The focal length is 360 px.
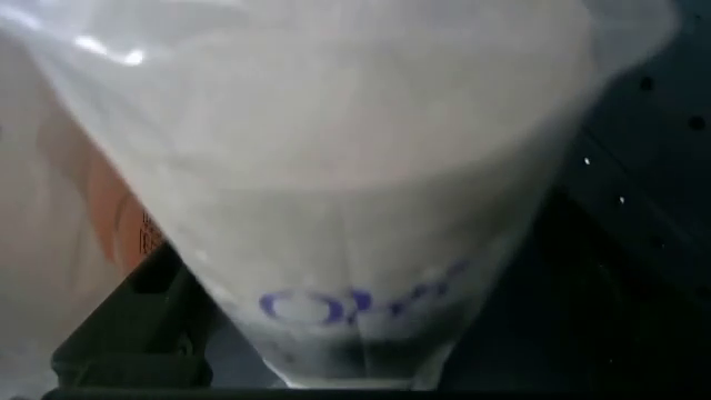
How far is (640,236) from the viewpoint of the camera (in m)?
0.157

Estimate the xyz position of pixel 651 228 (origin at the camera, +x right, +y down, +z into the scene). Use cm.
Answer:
(12.5, 0.9, 15.2)

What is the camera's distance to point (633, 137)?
15.0cm

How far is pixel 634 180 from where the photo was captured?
153 mm

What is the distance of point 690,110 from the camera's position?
5.21 inches

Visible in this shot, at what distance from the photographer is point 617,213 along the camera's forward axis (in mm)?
164

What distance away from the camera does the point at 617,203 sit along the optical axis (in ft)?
0.532

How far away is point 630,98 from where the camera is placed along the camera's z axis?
0.149m

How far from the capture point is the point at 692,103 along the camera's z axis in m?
0.132

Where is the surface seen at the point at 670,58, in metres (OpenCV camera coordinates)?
(0.120, -0.056, 0.137)

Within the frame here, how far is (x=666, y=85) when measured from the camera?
0.138m
